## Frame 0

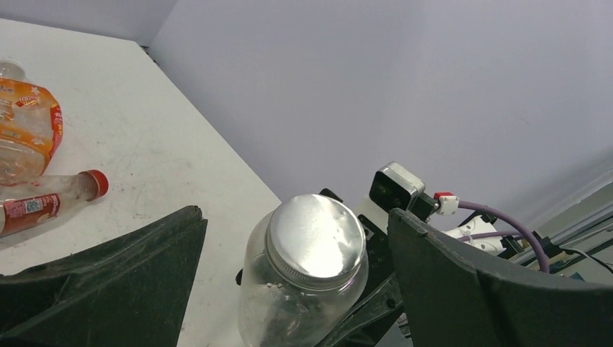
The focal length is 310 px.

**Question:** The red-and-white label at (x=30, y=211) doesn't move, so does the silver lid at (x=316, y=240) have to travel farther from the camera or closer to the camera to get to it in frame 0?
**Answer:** Farther.

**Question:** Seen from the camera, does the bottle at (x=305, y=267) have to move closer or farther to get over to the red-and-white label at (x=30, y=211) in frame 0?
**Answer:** Farther.

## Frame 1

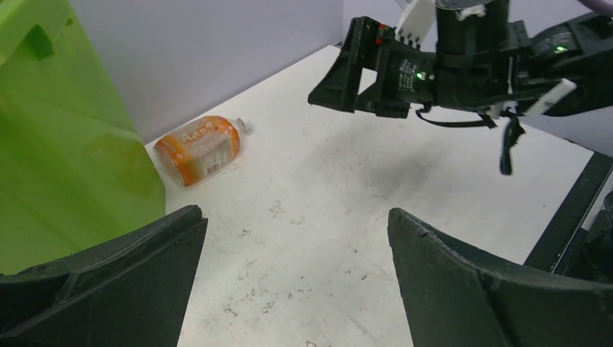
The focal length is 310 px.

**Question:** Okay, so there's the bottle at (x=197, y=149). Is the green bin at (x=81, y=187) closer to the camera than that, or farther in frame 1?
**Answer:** Closer.

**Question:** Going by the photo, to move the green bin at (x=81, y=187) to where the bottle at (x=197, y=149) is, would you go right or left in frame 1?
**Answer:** Right.

